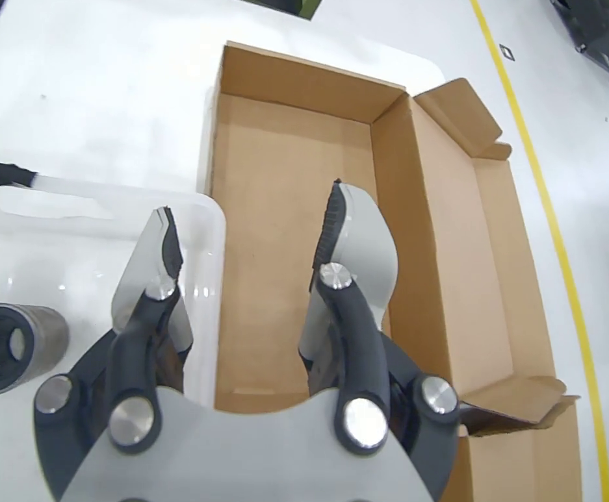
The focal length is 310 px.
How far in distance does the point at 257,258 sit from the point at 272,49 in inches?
10.78

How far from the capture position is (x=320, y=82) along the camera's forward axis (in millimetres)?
322

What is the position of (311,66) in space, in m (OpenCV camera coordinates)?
(0.007, -0.188, 0.300)

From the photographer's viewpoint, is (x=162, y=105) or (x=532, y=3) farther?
(x=532, y=3)

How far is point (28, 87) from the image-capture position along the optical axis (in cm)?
24.5

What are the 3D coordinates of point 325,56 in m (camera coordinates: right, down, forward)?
(0.029, -0.266, 0.402)

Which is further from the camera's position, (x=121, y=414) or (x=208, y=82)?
(x=208, y=82)

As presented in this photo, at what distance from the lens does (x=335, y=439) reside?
0.204 ft

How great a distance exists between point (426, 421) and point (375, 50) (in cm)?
50.7

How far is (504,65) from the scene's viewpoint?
1929 mm

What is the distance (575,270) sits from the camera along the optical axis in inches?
66.29

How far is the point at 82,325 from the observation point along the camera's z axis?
237 millimetres

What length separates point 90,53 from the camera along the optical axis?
10.78 inches

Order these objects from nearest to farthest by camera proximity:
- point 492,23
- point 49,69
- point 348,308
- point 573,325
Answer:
point 348,308
point 49,69
point 573,325
point 492,23

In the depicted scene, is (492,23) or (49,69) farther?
(492,23)

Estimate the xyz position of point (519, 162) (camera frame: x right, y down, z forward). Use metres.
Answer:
(1.119, -0.459, 1.684)

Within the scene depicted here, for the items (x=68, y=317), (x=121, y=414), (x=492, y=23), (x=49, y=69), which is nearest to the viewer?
(x=121, y=414)

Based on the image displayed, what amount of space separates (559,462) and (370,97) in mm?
496

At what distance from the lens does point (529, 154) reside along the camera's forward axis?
1.754 meters

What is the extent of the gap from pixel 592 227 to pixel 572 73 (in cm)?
149.2

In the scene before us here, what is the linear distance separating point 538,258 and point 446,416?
5.899 ft

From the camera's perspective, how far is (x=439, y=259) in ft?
1.022

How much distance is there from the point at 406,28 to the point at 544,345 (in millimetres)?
1730
